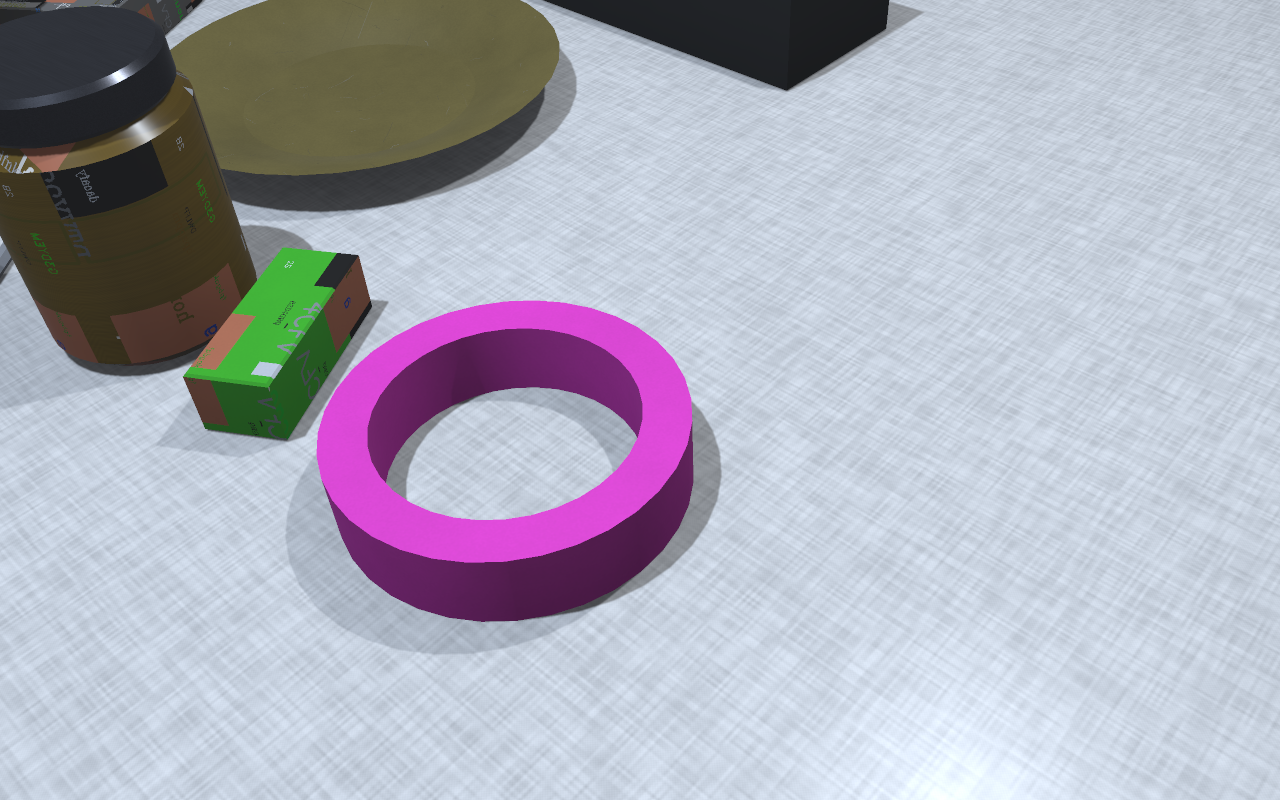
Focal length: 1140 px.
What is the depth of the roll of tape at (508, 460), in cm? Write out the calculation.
Actual size ≈ 9.8 cm
Endpoints: (326, 491), (692, 430)
Size in the image = √((692 - 326)² + (491 - 430)²) = 371 px
Distance from the camera = focal length × actual size / size in the image = 1140 × 9.8 / 371 = 30.1 cm
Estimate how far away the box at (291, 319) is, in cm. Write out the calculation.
Actual size ≈ 6.9 cm
Endpoints: (221, 430), (334, 253)
Size in the image = √((334 - 221)² + (430 - 253)²) = 210 px
Distance from the camera = focal length × actual size / size in the image = 1140 × 6.9 / 210 = 37.5 cm
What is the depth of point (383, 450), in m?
0.33
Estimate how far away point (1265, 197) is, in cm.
41.5
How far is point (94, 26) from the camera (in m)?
0.34
